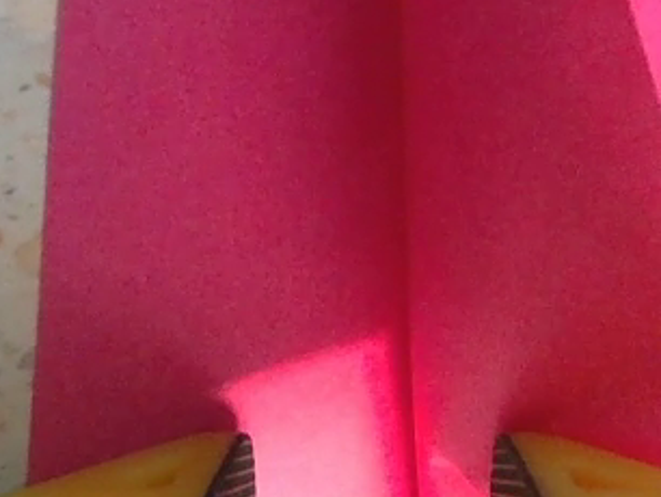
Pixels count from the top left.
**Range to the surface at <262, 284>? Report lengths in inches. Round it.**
3

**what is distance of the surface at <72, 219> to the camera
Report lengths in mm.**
68

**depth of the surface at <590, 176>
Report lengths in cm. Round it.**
8

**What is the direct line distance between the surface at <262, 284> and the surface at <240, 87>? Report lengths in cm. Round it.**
2

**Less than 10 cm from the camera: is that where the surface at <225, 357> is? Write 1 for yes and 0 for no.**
1

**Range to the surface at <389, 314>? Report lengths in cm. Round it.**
10

